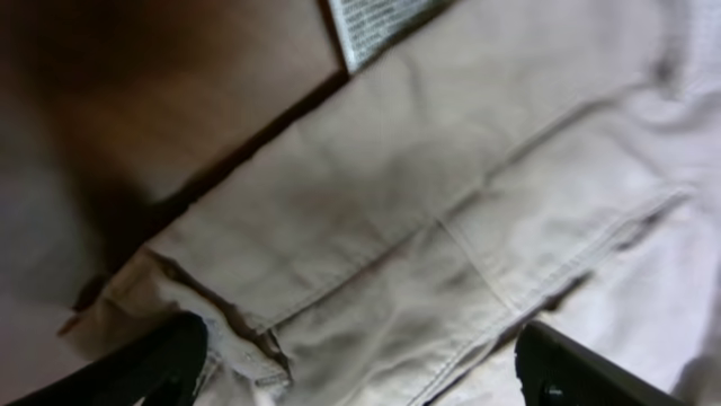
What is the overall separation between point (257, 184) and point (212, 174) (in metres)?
0.010

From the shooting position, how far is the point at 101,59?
6.3 cm

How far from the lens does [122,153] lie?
0.236 ft

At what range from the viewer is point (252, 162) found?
3.25 inches

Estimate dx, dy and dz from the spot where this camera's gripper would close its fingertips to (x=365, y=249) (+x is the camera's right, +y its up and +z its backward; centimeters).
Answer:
(0.2, 2.1, -0.9)

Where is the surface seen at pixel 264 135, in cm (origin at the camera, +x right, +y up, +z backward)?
(-2.1, 1.5, -8.0)

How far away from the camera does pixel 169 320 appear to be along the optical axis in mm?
88

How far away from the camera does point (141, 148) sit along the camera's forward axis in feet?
0.239

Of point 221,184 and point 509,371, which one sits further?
point 509,371

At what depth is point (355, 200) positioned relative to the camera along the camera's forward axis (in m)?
0.098

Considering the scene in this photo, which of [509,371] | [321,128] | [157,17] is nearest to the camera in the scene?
[157,17]

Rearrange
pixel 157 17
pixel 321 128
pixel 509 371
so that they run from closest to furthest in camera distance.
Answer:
pixel 157 17 → pixel 321 128 → pixel 509 371

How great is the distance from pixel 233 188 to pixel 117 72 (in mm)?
32

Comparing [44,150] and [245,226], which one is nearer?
[44,150]

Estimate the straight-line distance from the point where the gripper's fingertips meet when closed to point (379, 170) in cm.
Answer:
4.3

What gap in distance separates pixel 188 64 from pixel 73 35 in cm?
1.8

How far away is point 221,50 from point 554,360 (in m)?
0.092

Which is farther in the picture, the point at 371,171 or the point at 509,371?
the point at 509,371

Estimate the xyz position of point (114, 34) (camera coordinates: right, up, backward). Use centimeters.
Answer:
(-4.3, 2.9, -6.2)

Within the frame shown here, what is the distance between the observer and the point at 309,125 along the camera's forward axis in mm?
83

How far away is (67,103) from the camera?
0.065 m

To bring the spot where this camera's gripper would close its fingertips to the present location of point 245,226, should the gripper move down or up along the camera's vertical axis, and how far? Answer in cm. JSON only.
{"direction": "up", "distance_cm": 2.8}

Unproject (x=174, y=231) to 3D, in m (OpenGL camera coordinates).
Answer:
(-0.044, -0.006, -0.085)

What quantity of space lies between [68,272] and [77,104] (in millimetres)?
39

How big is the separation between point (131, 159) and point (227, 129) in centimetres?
2.0

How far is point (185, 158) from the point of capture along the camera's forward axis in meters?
0.076

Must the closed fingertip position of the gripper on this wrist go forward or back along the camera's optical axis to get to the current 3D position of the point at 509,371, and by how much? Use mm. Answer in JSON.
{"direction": "forward", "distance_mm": 66}
